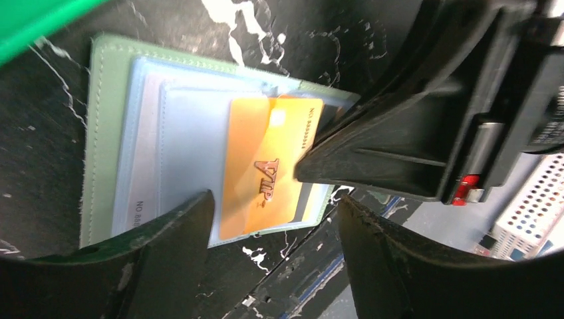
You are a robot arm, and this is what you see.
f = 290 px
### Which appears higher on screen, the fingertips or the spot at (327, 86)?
the spot at (327, 86)

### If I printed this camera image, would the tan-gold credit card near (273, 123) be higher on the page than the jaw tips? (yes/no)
yes

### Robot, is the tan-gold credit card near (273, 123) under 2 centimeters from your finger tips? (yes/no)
no

